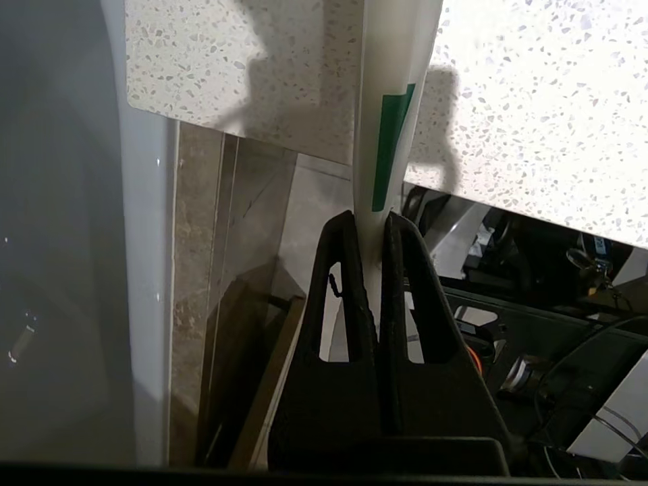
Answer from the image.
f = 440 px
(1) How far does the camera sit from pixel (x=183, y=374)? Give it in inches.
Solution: 32.2 in
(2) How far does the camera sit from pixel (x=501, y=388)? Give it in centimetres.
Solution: 39.9 cm
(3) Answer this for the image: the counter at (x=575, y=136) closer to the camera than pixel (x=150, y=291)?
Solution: yep
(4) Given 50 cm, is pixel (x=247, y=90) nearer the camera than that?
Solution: yep
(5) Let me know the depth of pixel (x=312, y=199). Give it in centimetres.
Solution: 127.4 cm
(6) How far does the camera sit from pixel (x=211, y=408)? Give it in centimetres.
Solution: 97.4 cm
